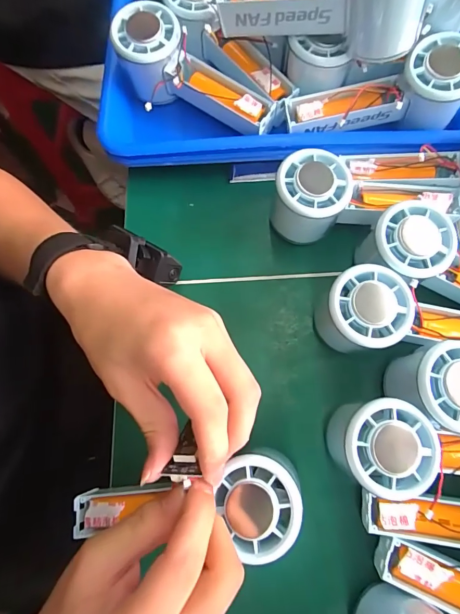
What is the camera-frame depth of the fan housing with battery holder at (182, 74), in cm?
32.1
